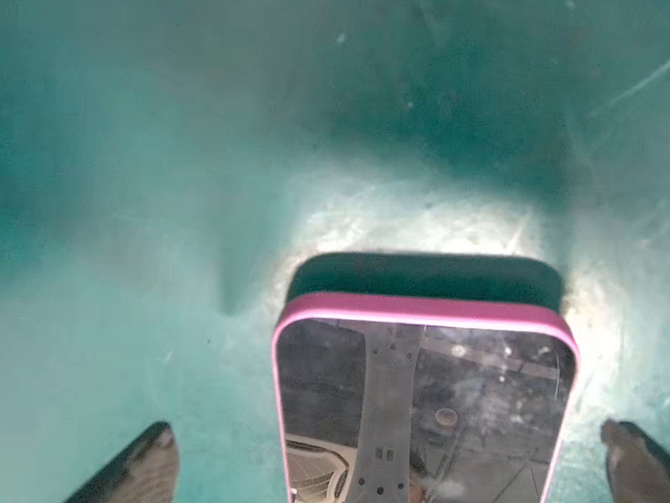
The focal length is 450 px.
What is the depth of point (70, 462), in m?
0.141
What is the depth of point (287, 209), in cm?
10.0
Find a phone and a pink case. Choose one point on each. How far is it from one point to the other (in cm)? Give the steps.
Phone: at (421, 388), depth: about 10.8 cm
Pink case: at (315, 305), depth: about 10.1 cm
Offset in the image plane: about 3.2 cm
Depth offset = 10.8 - 10.1 = 0.7 cm
Distance = sqrt(offset in the image plane^2 + depth offset^2) = sqrt(3.2^2 + 0.7^2) = 3.3 cm
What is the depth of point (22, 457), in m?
0.141
